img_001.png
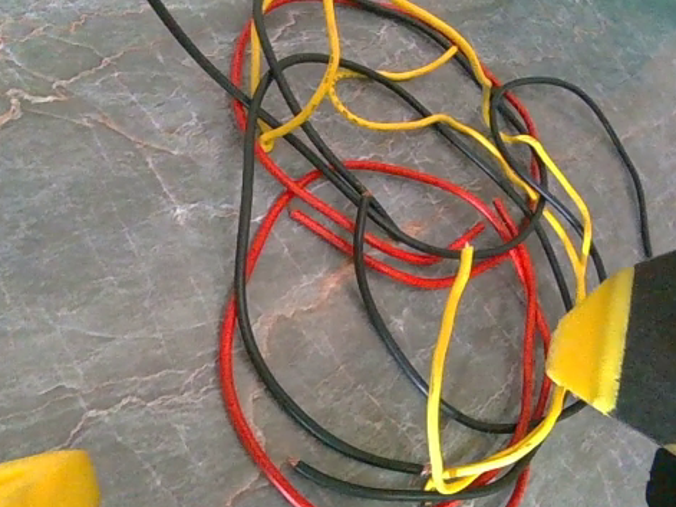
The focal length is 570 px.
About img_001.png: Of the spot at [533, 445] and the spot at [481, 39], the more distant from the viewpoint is the spot at [481, 39].
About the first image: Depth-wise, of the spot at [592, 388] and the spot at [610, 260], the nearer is the spot at [592, 388].
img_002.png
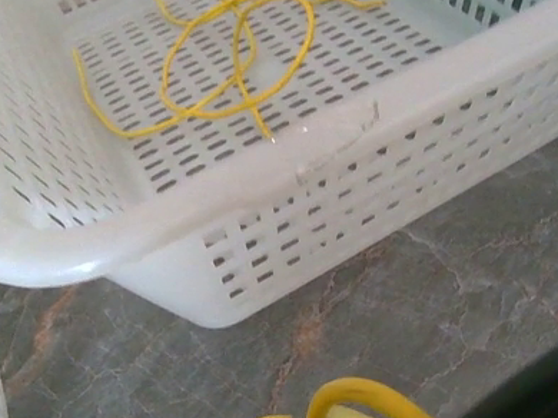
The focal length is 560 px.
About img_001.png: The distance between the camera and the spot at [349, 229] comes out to 19.4 centimetres.
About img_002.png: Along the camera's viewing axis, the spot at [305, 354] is 20.7 centimetres out.
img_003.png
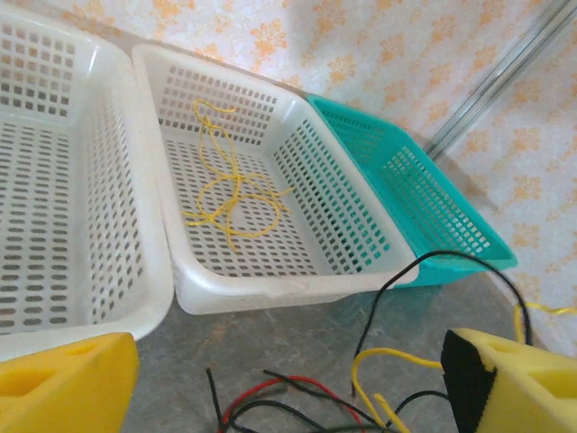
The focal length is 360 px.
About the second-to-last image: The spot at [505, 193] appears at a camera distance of 23.6 centimetres.
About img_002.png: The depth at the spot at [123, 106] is 32.5 centimetres.
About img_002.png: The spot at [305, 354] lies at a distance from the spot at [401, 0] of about 22.7 centimetres.
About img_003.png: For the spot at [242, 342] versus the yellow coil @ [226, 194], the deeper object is the yellow coil @ [226, 194].
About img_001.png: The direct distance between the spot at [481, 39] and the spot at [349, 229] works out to 14.1 centimetres.
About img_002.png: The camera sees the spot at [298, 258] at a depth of 19.2 centimetres.
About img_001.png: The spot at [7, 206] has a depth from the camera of 15.0 centimetres.
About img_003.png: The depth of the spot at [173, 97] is 46.5 centimetres.
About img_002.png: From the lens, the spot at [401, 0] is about 33.4 centimetres away.
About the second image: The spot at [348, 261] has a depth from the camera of 23.2 centimetres.
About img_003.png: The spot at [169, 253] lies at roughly 23.0 centimetres from the camera.
